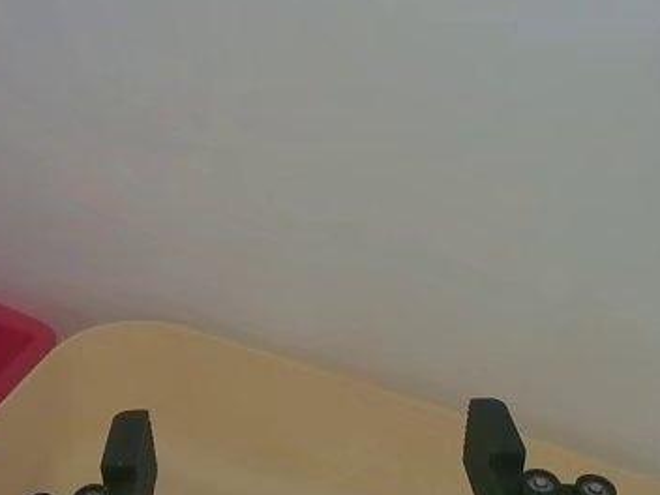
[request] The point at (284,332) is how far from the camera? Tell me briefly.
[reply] Estimated at 36.9 centimetres.
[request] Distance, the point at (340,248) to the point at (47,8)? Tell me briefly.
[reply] Roughly 16.5 centimetres in a straight line.
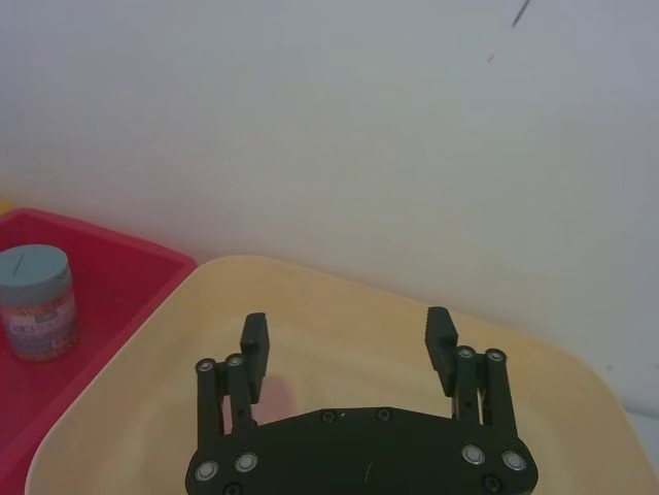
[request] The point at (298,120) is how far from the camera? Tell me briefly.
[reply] Estimated at 31.6 centimetres.
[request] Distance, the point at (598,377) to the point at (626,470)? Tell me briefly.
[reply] Roughly 6.9 centimetres in a straight line.
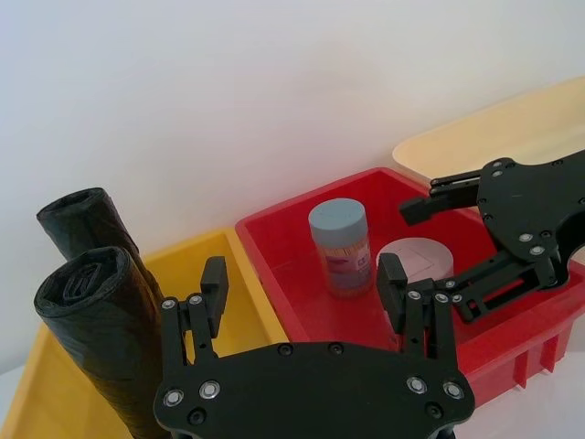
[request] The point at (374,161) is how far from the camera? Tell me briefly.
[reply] Estimated at 45.2 centimetres.
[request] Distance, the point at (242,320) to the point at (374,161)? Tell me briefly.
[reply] Roughly 25.0 centimetres in a straight line.
